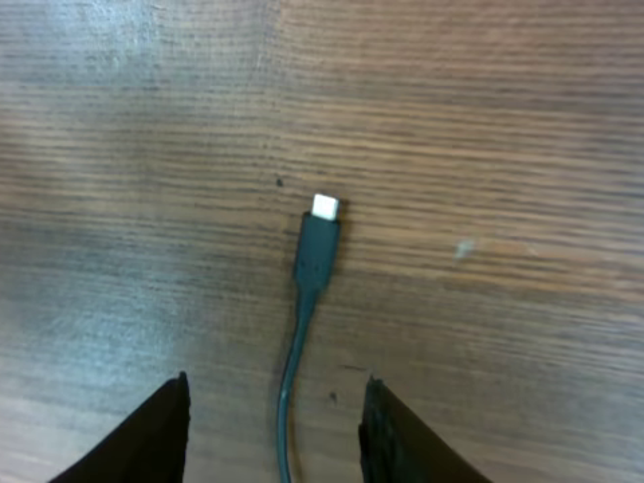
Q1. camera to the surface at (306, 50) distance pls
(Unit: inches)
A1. 5.1 in

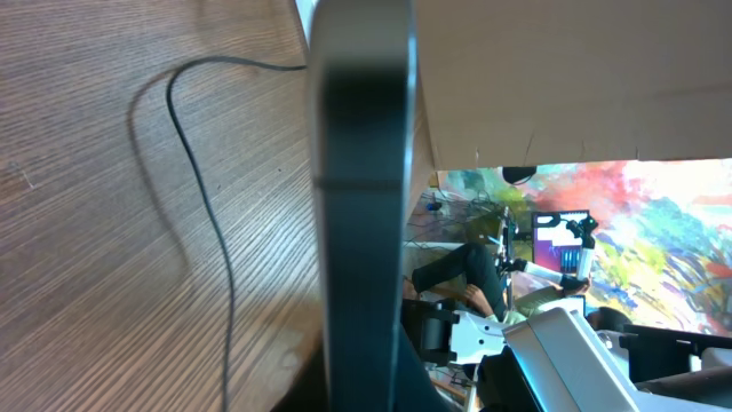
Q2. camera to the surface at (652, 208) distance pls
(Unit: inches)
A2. 89.0 in

